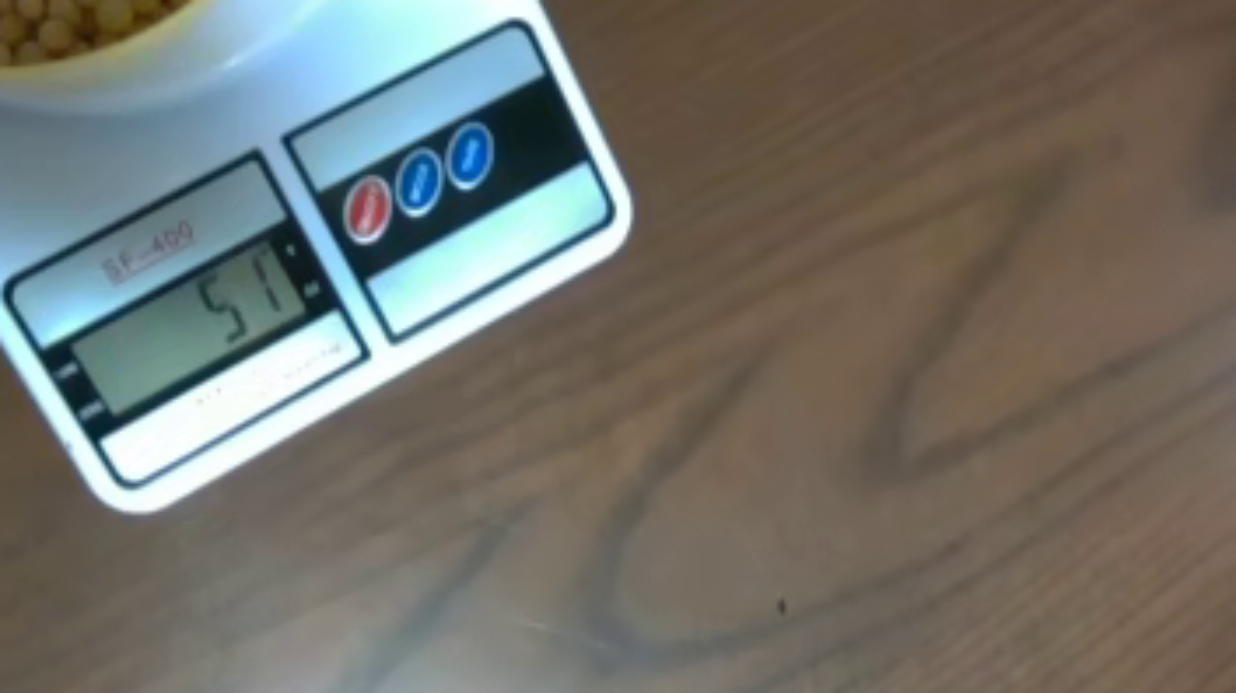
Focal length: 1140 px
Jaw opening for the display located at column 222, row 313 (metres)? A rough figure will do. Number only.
0.02
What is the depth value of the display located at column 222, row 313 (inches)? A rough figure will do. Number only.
11
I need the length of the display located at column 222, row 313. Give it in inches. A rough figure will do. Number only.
2
